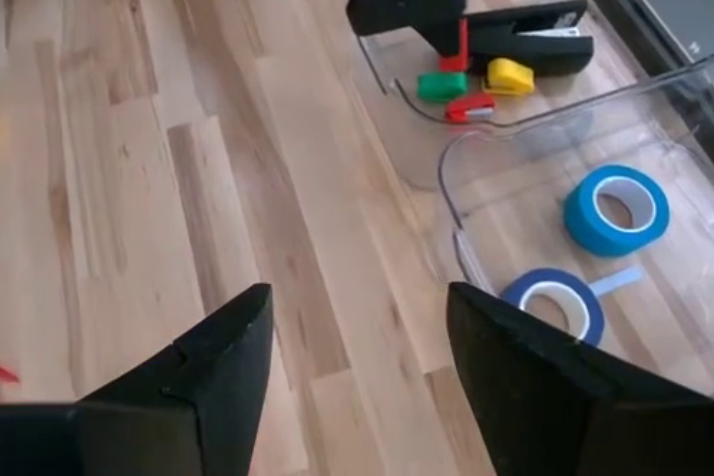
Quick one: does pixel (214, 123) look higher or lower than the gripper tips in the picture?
higher
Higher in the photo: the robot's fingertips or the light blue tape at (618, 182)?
the light blue tape at (618, 182)
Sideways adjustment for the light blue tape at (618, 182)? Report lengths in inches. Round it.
8 right
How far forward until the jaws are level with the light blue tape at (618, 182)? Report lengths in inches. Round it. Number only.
9
